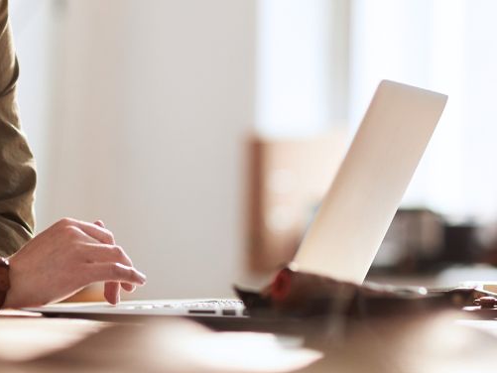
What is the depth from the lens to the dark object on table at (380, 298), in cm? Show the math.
Opposite edges: (234, 290), (496, 300)
Actual span across the view ≈ 19.0 cm
Span in the image = sqrt((496 - 234)^2 + (300 - 290)^2) = 262 px
Focal length ≈ 1560 px
Distance = focal length * actual span / span in the image = 1560 * 19.0 / 262 = 113.1 cm
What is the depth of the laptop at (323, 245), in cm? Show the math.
Opposite edges: (97, 317), (444, 93)
Actual span across the view ≈ 37.7 cm
Span in the image = sqrt((444 - 97)^2 + (317 - 93)^2) = 413 px
Distance = focal length * actual span / span in the image = 1560 * 37.7 / 413 = 142.4 cm
